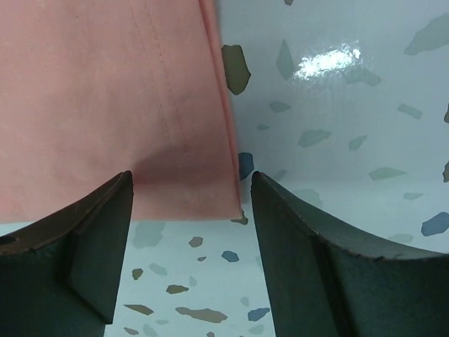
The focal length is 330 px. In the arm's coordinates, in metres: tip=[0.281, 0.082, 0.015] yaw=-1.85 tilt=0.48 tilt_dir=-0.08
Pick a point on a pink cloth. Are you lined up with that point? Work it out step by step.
Pink cloth: pixel (71, 67)
Going straight down, the gripper lands at: (193, 172)
Error right in the image ≈ -0.051 m
Error up in the image ≈ 0.050 m
Image right, in the arm's axes = (cos(yaw), sin(yaw)) = (cos(-1.85), sin(-1.85)) = (-0.276, -0.961)
Image up, in the arm's axes = (-sin(yaw), cos(yaw)) = (0.961, -0.276)
Move = error right × image right + error up × image up = -0.051 × (-0.276, -0.961) + 0.050 × (0.961, -0.276) = (0.062, 0.035) m
Target = tip + move = (0.281, 0.082) + (0.062, 0.035) = (0.343, 0.117) m
Length of the move = √(0.062² + 0.035²) = 0.071 m
Lined up (within 0.02 m)? 0.071 ≥ 0.02, so no
